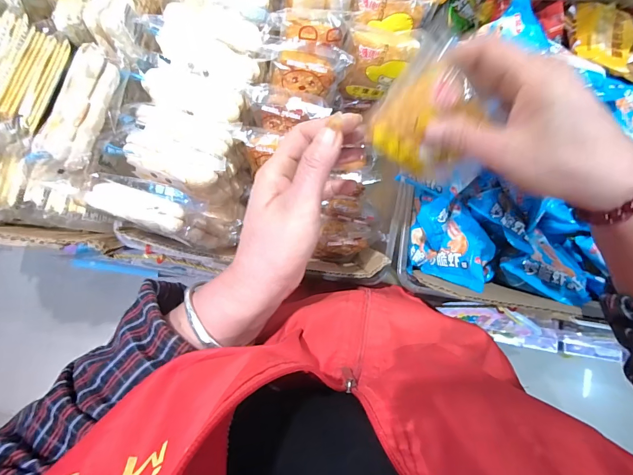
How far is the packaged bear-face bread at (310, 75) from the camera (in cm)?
35.4
